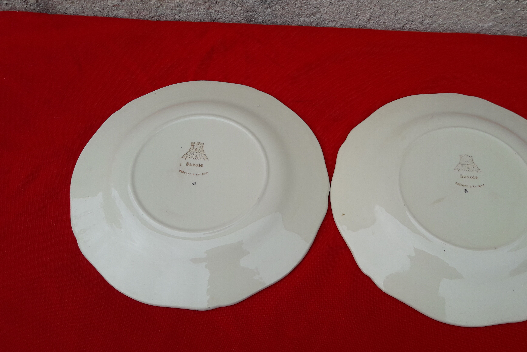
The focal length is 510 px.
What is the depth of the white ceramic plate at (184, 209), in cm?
48.1
